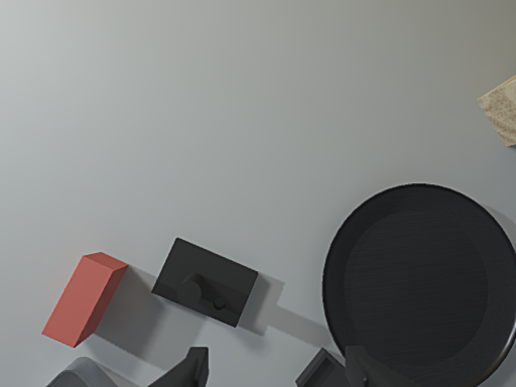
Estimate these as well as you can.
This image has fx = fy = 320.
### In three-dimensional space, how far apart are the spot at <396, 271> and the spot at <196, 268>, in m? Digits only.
0.23

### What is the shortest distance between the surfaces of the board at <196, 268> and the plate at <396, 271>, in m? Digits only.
0.07

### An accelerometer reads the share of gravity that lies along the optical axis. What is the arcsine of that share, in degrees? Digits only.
82

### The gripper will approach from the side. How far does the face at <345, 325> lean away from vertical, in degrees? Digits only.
70

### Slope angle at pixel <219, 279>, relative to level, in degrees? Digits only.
0

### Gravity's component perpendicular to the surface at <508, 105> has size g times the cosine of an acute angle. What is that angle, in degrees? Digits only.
90

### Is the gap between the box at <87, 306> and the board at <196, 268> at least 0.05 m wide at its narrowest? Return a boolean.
false

